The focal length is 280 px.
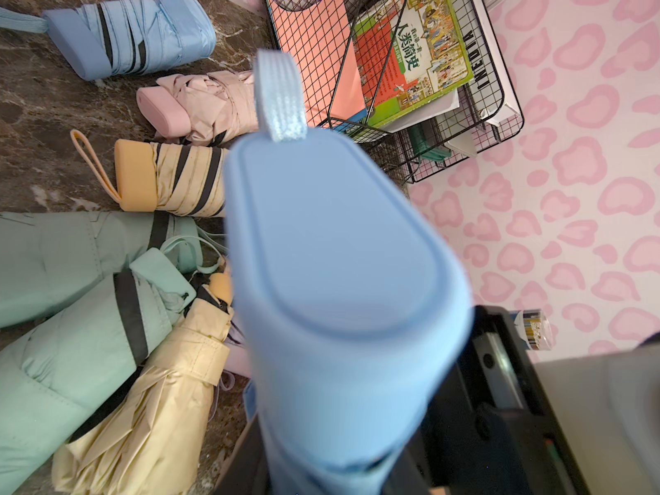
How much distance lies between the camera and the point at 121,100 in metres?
0.28

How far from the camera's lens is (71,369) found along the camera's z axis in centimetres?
17.2

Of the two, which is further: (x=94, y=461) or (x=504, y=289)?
(x=504, y=289)

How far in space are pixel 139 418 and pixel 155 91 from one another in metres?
0.26

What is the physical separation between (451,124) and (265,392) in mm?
513

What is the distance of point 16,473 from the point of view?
157 millimetres

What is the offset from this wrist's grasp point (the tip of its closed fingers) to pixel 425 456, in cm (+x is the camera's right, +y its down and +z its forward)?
(3.8, 2.3, 1.0)

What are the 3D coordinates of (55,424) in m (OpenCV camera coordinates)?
(-0.172, 0.104, 0.167)

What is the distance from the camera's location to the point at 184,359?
0.22m

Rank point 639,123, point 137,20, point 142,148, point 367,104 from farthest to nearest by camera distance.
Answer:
point 639,123 > point 367,104 > point 137,20 > point 142,148

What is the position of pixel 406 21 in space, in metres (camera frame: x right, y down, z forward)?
(0.124, -0.346, 0.455)

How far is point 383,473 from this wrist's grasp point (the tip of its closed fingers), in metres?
0.04

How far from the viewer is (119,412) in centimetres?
19.4

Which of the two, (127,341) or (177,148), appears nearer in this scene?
(127,341)

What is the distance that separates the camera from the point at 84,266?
0.659ft

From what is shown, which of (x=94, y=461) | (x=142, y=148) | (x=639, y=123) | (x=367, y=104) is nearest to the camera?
(x=94, y=461)

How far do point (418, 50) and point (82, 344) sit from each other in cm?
54.5

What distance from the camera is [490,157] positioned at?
0.66 meters

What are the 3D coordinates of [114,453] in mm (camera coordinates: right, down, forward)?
(-142, 127, 177)

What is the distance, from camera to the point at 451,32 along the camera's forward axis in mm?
434

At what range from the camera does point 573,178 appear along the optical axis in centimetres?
58.7

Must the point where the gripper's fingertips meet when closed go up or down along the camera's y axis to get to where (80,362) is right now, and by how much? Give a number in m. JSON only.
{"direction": "down", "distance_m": 0.020}

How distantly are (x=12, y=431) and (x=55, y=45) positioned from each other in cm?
29.3

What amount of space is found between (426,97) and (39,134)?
19.03 inches

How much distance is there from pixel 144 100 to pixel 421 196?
659mm

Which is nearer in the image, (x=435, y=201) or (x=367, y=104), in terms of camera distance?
(x=367, y=104)

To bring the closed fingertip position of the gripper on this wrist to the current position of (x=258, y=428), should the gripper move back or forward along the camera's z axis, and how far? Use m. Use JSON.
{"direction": "back", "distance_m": 0.023}
